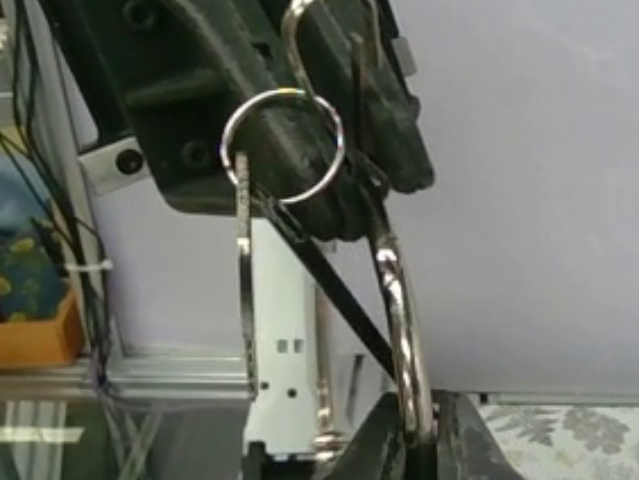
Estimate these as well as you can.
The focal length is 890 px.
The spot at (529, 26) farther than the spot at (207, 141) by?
~20.9 inches
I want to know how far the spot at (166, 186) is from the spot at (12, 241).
~33.8 inches
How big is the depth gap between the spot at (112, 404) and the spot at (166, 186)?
~26.7 inches
